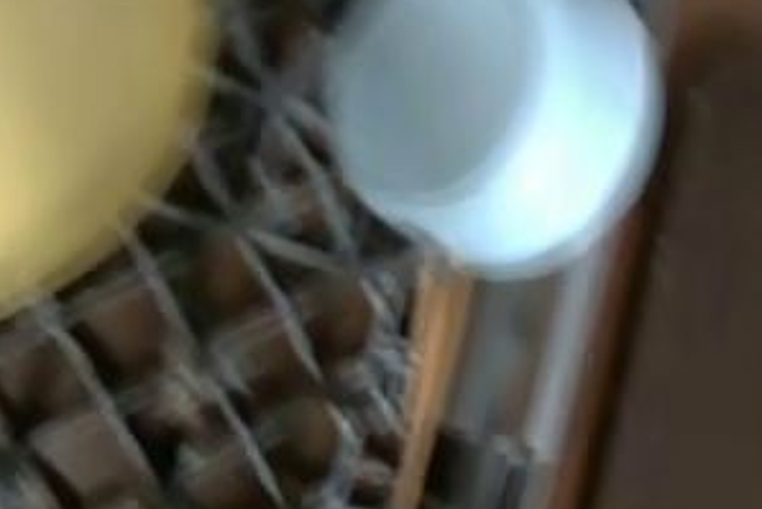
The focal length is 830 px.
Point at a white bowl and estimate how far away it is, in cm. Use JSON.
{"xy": [494, 80], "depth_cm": 26.2}
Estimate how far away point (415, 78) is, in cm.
27.9
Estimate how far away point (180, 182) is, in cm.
32.4
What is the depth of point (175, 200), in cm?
32.4
